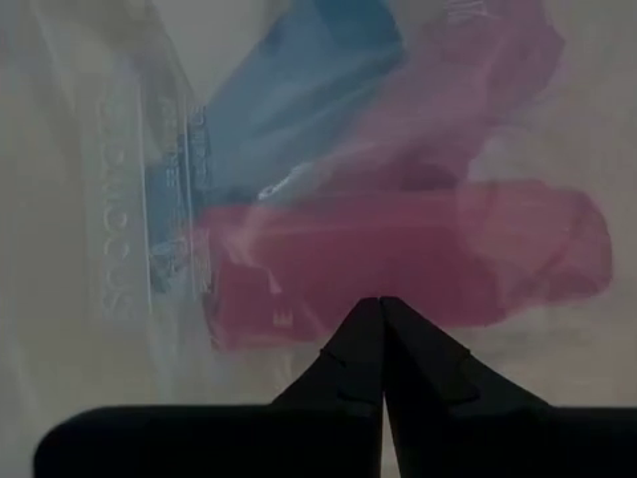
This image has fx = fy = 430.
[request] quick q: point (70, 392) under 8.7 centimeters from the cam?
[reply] no
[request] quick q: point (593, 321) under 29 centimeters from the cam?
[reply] yes
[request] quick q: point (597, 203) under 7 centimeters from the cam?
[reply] no
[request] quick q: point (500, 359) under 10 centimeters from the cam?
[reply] no
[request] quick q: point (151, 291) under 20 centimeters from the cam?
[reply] yes
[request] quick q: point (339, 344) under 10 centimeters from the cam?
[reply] yes
